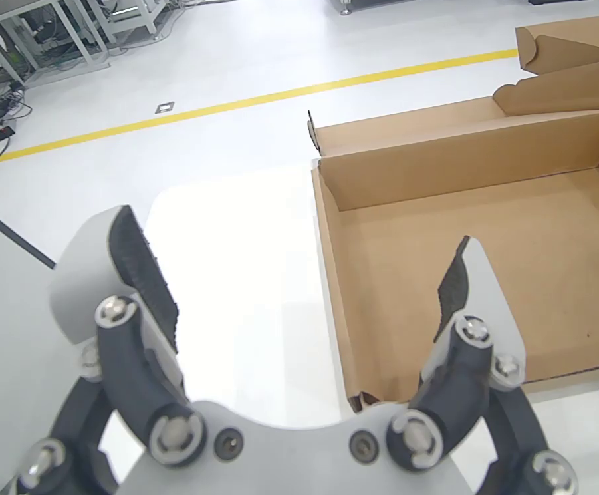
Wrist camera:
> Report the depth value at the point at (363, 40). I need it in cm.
221.1 cm
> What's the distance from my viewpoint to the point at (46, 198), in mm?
1775 mm
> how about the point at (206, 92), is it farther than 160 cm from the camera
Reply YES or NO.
YES
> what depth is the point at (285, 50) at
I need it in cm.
234.6 cm
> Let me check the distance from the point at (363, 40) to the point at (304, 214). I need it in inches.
94.3 in
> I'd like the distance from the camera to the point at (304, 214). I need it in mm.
385 mm
